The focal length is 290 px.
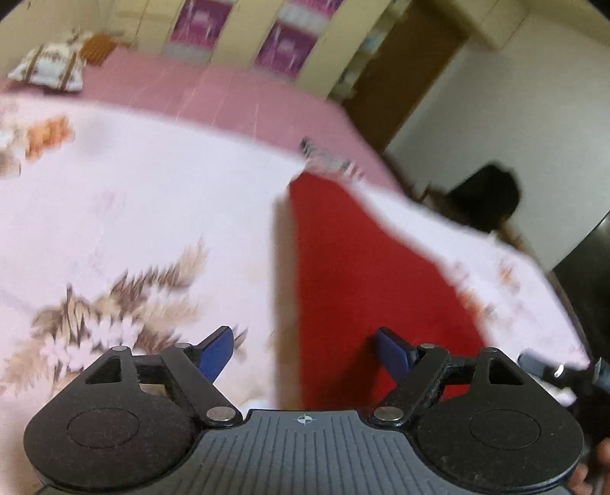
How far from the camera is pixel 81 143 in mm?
222

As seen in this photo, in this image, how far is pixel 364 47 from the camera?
2126 millimetres

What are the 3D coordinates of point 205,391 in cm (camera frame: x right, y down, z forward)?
(-2.8, 3.5, 7.1)

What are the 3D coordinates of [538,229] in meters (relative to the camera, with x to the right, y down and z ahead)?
(1.784, -0.279, 1.635)

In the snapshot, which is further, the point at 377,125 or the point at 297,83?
the point at 377,125

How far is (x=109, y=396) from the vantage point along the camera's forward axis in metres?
0.057

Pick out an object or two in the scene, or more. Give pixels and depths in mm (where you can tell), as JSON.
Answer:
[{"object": "red knitted garment", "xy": [366, 267]}, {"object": "pink sheet", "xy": [229, 95], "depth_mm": 1069}, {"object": "flowered white bedspread", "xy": [134, 198], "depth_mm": 223}]

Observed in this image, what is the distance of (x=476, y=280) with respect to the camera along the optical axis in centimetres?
46.6

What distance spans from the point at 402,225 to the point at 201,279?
13.45 inches

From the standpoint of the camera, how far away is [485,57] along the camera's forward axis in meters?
1.976

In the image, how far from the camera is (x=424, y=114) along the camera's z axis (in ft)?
9.278

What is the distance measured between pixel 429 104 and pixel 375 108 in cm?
68.6

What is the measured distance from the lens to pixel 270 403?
17.1 centimetres

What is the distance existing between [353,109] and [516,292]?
2.853 m

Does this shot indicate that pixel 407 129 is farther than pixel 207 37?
Yes

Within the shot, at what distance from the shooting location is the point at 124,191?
0.222 m

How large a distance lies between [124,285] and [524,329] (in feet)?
2.201

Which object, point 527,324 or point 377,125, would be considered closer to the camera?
point 527,324
